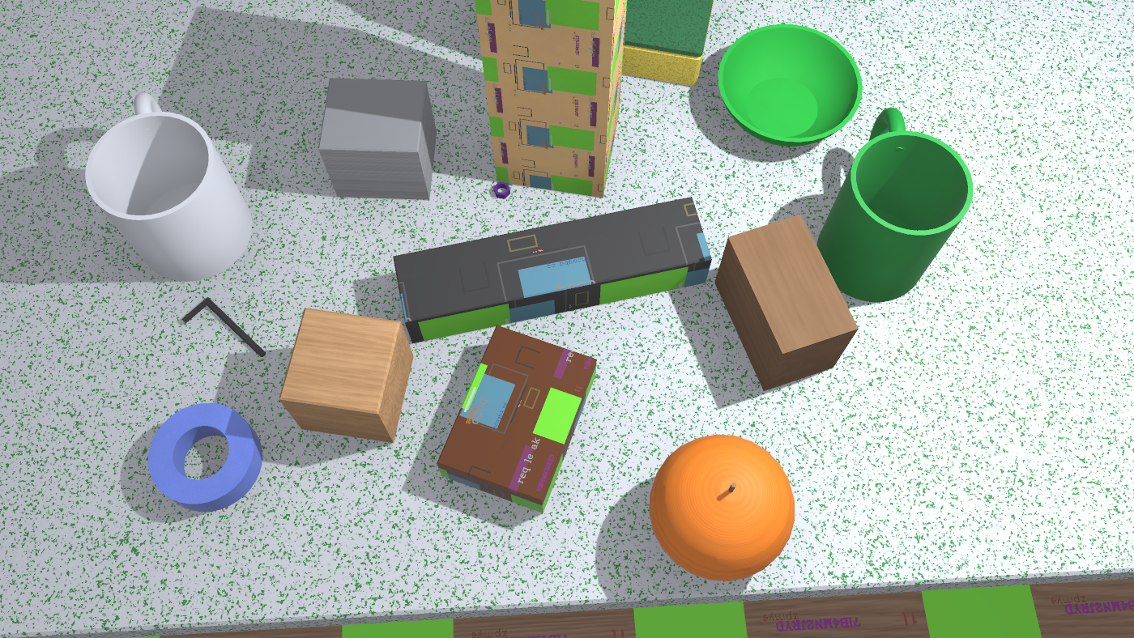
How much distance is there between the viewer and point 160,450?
1.942 feet

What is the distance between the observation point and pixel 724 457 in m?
0.538

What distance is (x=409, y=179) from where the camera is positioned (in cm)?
65.7

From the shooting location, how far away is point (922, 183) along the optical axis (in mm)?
628

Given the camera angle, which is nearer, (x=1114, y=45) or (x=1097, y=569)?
(x=1097, y=569)

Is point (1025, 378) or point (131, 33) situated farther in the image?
point (131, 33)

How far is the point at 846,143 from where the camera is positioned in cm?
69.8

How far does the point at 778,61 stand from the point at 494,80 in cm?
23.1

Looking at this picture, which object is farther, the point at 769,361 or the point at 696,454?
the point at 769,361

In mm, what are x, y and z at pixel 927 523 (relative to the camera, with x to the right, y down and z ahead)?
(208, 118, 593)

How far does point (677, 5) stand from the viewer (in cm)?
69.7

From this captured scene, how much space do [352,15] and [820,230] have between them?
365mm

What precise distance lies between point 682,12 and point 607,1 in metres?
0.202

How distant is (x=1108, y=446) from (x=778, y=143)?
270mm

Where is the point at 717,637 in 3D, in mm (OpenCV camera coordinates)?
(175, 372, 1203)

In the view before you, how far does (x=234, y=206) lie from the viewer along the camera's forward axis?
637 mm

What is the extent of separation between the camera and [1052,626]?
3.962 feet
